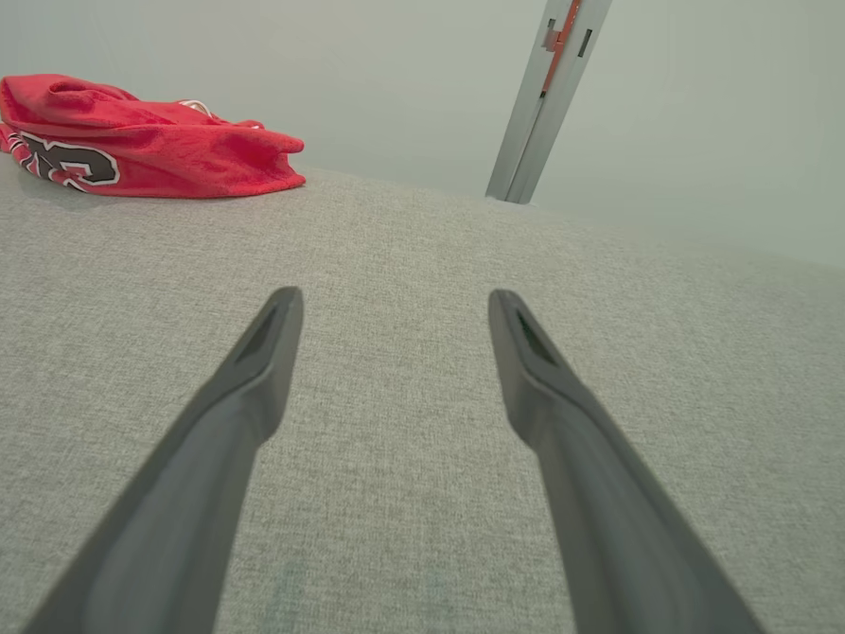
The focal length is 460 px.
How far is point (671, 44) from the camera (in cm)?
59.8
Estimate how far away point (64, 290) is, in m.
0.234
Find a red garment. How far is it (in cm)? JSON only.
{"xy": [118, 145], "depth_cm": 29.1}
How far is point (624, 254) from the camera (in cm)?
37.2
